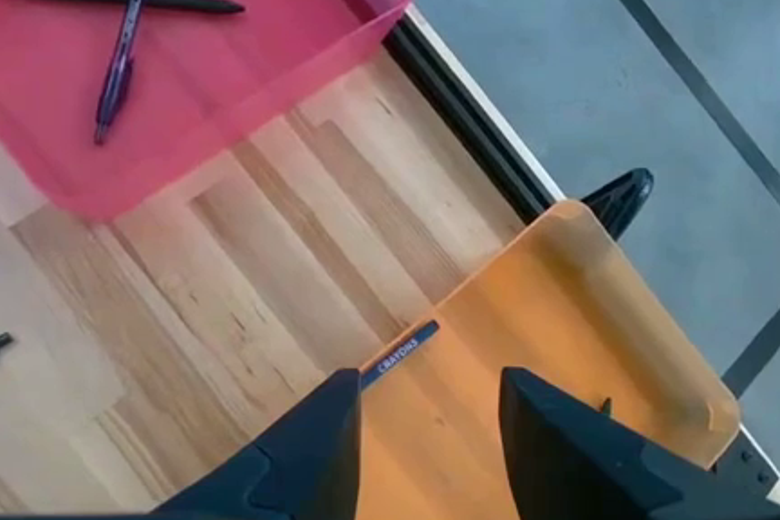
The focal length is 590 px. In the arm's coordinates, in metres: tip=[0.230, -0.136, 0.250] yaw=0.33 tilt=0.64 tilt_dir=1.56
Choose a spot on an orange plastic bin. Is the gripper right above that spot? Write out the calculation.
Orange plastic bin: pixel (571, 309)
Where the gripper would land: (293, 420)
Gap right in the image ~ 0.199 m
Gap up in the image ~ 0.082 m
Image right, in the arm's axes = (cos(yaw), sin(yaw)) = (cos(0.33), sin(0.33)) = (0.946, 0.324)
Image up, in the arm's axes = (-sin(yaw), cos(yaw)) = (-0.324, 0.946)
Move = gap right * image right + gap up * image up = 0.199 * (0.946, 0.324) + 0.082 * (-0.324, 0.946) = (0.162, 0.142) m
Goal = tip + move = (0.230, -0.136) + (0.162, 0.142) = (0.392, 0.006) m
Distance to move = sqrt(0.162**2 + 0.142**2) = 0.215 m
Lined up (within 0.02 m)? 0.215 >= 0.02, so no
